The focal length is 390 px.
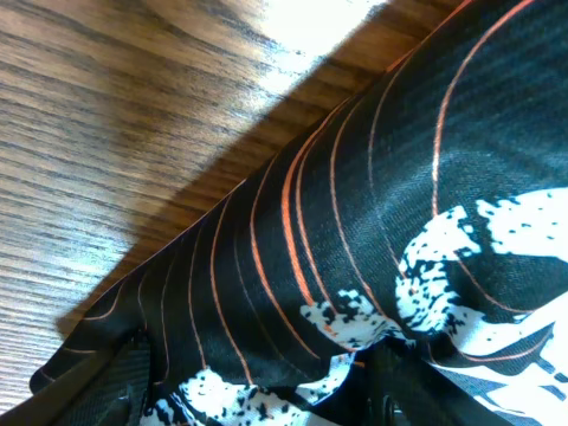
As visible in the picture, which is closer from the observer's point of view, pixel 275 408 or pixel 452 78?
pixel 452 78

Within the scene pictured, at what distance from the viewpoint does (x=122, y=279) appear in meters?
0.10

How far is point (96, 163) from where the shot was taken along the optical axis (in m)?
0.09

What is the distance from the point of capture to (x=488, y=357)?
0.269ft

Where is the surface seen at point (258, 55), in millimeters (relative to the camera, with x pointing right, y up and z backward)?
(-5, 33, -81)

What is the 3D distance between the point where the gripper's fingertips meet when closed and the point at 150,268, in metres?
0.03

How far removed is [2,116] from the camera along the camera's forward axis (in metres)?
0.08

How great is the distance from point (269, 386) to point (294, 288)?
0.96 inches

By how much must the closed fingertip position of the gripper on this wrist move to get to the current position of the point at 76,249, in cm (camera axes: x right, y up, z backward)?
(-4.7, 2.5, -0.1)

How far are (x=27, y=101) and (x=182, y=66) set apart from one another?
0.111ft

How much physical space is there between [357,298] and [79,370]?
53 mm

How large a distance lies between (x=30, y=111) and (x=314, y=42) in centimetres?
6.3

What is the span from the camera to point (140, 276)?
0.10 meters

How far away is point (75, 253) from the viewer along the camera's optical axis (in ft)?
0.32

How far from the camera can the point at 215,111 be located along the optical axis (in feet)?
0.28

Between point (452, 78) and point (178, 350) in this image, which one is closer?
point (452, 78)

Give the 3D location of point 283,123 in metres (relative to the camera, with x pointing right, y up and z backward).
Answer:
(0.000, 0.021, -0.089)

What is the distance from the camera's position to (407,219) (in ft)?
0.23

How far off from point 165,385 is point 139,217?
0.134 feet

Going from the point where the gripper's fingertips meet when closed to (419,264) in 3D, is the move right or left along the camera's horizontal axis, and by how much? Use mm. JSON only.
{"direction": "right", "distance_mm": 31}

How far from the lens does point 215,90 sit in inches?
3.27

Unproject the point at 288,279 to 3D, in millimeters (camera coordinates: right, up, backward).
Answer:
(1, -13, -76)
